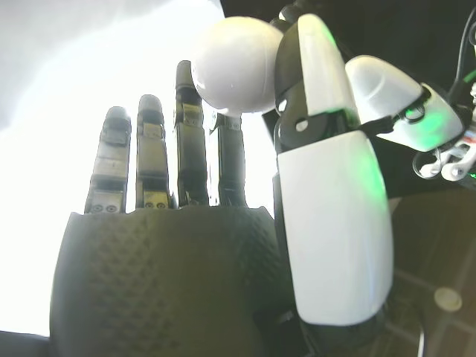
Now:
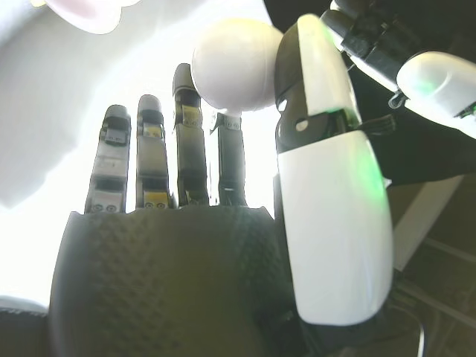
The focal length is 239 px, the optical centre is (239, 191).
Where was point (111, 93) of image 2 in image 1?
[68, 76]
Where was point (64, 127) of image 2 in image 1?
[8, 105]
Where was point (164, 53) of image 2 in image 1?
[129, 46]
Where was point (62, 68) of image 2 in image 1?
[14, 42]
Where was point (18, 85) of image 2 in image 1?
out of view
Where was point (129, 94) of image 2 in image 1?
[87, 81]
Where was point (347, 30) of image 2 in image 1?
hidden
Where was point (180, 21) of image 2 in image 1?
[149, 18]
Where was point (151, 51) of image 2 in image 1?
[116, 41]
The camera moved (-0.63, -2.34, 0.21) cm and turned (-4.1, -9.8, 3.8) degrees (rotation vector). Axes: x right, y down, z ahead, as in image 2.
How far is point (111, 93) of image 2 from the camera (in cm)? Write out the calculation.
In image 1: (68, 76)
Lens distortion: too large to triangulate
Depth ≈ 31.2 cm
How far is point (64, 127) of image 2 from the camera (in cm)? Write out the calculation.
In image 1: (8, 105)
Lens distortion: too large to triangulate
Depth ≈ 30.2 cm
